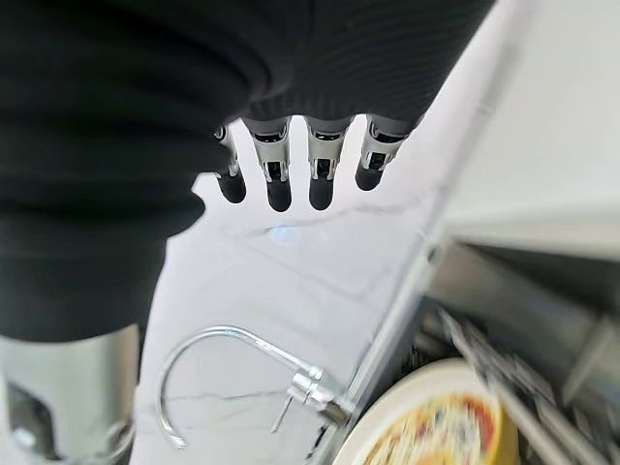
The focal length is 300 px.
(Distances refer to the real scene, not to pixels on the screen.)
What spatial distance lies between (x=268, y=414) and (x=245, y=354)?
0.421ft

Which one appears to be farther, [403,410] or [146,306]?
[403,410]

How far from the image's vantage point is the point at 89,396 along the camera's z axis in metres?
0.060

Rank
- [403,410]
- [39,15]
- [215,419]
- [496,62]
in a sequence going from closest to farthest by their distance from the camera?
[39,15] < [403,410] < [496,62] < [215,419]

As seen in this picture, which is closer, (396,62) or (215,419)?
(396,62)

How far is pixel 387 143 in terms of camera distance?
0.413 feet

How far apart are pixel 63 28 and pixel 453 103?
57.7 centimetres

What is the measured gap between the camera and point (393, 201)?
52.5cm

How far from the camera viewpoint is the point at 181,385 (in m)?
0.648

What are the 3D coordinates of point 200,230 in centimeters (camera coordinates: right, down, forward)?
(-18.8, -4.1, 60.3)

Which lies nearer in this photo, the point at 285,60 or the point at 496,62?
the point at 285,60

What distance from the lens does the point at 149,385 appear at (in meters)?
0.663

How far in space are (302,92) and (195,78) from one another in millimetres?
29

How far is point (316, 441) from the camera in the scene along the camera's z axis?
0.495 m

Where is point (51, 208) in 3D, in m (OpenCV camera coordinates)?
(-0.038, -0.007, 0.048)

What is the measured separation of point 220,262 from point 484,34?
0.592 m

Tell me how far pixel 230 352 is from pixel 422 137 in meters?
0.533

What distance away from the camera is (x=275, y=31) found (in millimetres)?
54

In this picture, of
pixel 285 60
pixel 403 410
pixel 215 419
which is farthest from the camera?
pixel 215 419

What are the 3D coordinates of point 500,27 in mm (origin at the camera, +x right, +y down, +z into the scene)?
(323, -352, 475)

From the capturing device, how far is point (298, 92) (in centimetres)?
7.2

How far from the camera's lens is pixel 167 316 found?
0.638m
